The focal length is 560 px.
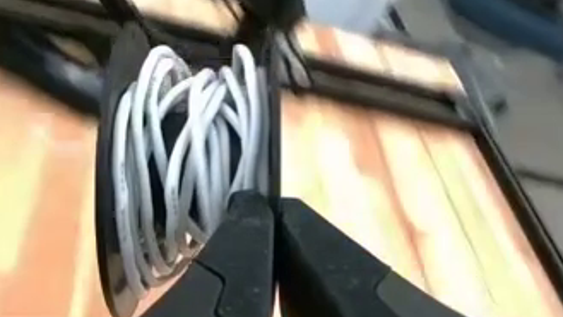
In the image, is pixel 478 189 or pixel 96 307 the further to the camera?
pixel 478 189

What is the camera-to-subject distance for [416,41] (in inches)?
106.24

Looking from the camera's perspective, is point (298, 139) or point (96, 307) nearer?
point (96, 307)

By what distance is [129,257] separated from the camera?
0.362 ft

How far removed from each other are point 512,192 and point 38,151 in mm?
592

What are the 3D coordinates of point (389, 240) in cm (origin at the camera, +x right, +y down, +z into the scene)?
(11.3, 8.7, 61.9)

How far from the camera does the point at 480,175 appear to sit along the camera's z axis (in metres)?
0.779

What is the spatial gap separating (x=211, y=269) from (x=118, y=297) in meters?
0.049

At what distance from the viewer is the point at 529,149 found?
8.348 ft

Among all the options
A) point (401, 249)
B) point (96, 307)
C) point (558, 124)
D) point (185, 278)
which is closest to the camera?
point (185, 278)

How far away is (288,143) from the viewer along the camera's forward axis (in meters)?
0.657

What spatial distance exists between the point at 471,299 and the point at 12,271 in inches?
17.83

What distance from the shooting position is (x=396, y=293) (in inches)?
2.78

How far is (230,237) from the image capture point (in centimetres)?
8.4

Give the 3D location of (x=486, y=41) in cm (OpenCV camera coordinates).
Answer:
(77.3, -44.7, 217.9)

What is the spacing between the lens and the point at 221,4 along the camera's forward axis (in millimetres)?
792

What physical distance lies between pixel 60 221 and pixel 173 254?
1.264 feet
